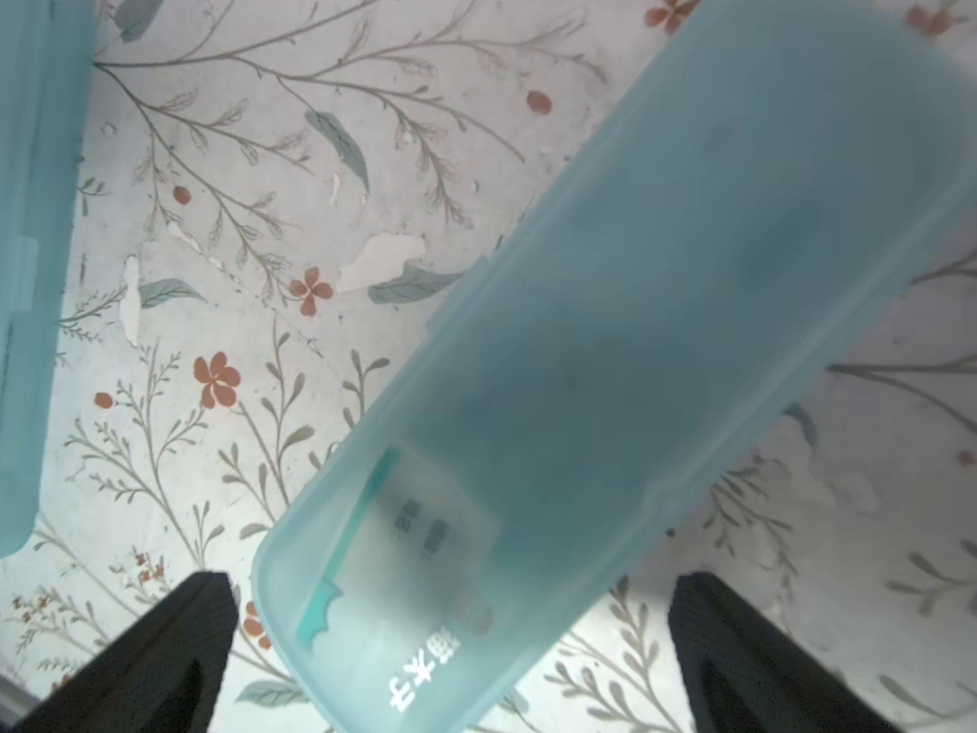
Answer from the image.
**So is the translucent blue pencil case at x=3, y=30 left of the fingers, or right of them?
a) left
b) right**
a) left

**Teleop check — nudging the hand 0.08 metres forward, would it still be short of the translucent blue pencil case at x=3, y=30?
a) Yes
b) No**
a) Yes

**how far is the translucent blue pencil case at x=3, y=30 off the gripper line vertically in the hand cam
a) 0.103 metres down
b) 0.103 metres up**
b) 0.103 metres up

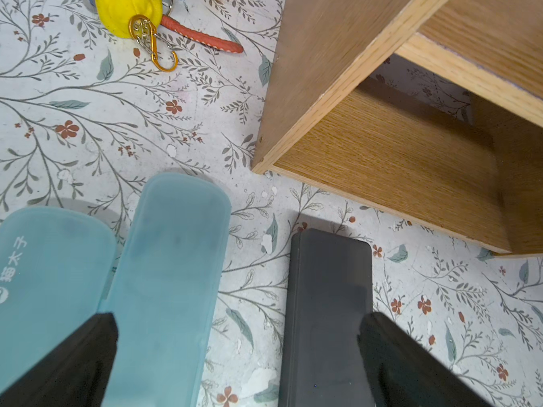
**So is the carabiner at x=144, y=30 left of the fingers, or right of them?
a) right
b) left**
b) left

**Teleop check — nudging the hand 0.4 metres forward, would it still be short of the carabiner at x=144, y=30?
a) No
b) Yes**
a) No

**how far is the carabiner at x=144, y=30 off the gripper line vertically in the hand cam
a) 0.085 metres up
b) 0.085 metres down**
a) 0.085 metres up

